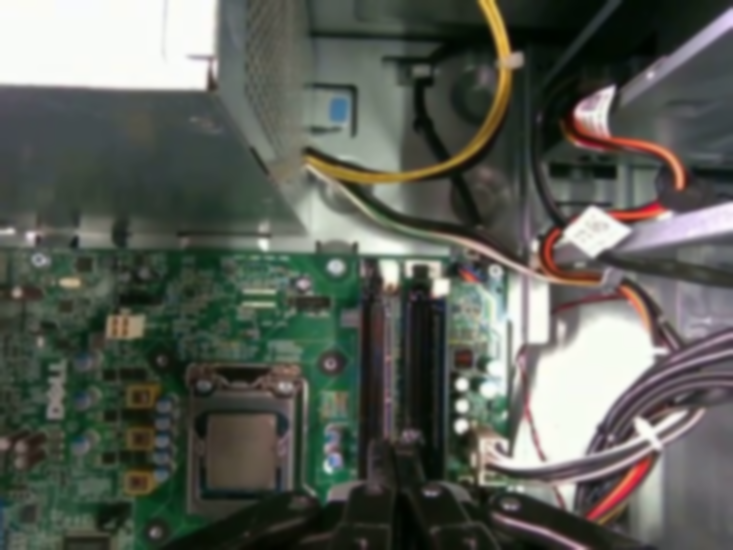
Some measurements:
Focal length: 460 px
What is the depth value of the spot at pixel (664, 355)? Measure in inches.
6.7
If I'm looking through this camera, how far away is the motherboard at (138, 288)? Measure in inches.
8.0
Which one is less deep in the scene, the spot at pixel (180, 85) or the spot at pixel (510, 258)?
spot at pixel (180, 85)
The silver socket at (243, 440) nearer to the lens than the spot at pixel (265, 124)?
no
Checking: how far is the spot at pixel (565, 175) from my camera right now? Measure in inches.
8.6
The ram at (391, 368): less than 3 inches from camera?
no
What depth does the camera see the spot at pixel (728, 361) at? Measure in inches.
5.8
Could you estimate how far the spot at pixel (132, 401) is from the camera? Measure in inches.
7.7
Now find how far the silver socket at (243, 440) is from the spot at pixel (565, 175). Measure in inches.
7.6
